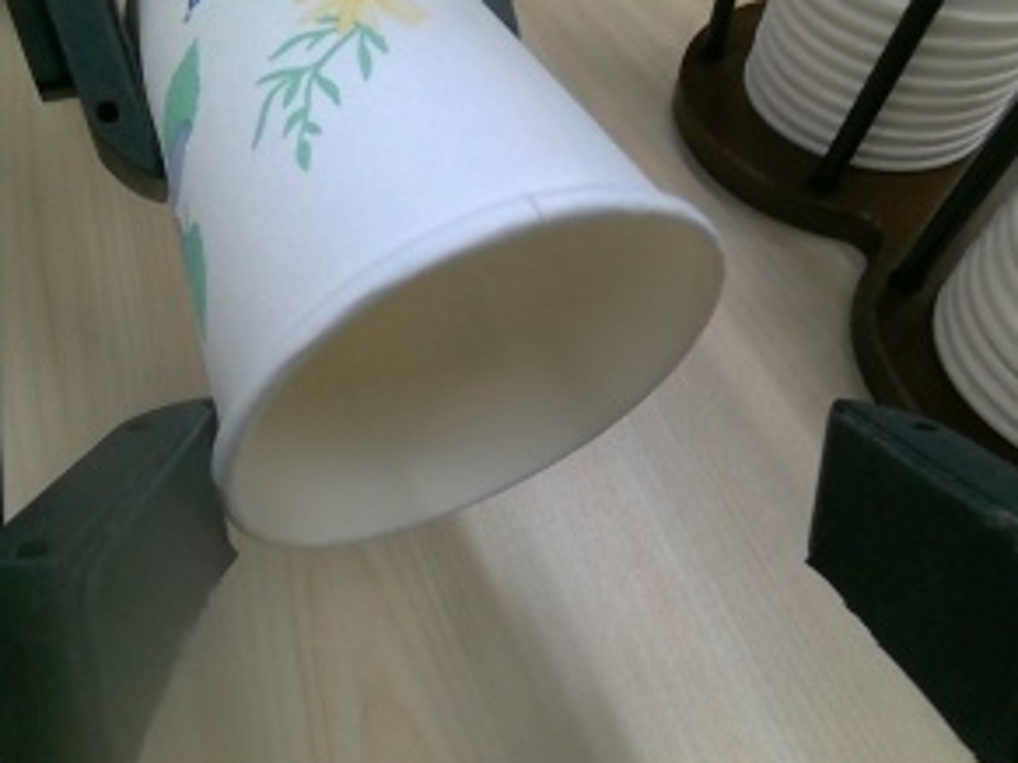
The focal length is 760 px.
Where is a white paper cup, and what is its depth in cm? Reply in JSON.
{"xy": [453, 267], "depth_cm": 6.7}
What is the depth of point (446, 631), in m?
0.162
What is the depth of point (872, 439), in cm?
8.3
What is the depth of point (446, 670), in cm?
15.8
